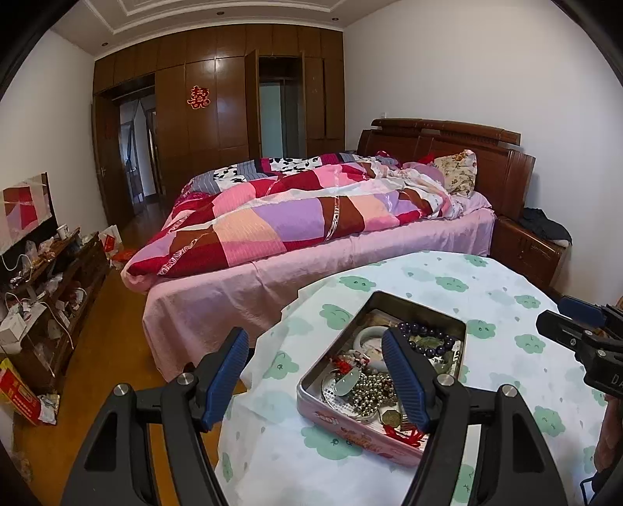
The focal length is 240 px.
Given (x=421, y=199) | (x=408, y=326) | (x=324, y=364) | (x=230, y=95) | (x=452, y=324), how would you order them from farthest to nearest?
(x=230, y=95), (x=421, y=199), (x=408, y=326), (x=452, y=324), (x=324, y=364)

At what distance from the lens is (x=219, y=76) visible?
6.920ft

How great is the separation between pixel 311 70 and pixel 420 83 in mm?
1557

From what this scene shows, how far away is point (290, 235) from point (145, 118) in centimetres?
412.2

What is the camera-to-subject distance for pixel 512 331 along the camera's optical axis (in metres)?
0.29

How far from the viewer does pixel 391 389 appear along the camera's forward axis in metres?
0.23

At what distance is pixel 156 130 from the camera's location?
2.12 meters

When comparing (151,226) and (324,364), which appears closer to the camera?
(324,364)

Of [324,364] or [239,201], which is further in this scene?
[239,201]

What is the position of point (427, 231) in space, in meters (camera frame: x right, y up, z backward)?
(0.532, 0.174, -1.028)

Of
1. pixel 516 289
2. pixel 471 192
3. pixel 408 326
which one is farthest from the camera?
pixel 471 192

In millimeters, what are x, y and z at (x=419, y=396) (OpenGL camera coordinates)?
(36, -43, -67)

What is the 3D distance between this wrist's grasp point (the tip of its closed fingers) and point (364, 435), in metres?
0.13

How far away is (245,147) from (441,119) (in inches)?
93.14

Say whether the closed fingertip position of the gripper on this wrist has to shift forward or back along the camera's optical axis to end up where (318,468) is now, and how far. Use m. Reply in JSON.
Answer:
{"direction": "forward", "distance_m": 0.034}

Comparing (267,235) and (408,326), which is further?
(267,235)

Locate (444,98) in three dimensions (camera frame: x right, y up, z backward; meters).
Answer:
(1.188, 1.545, -1.519)

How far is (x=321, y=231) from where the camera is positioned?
0.88 m

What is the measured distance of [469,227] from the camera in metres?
1.13

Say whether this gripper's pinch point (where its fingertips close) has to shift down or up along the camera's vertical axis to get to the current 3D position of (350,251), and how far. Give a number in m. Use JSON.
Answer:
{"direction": "up", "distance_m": 0.099}

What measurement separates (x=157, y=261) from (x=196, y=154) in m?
2.53

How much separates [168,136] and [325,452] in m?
3.30

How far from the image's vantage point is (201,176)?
167.6cm

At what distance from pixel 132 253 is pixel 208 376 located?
2.62 meters

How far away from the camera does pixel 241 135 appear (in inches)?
105.30

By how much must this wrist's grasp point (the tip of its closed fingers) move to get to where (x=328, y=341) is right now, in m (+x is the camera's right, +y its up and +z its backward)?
(0.019, -0.063, -0.177)

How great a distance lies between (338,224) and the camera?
2.964 feet
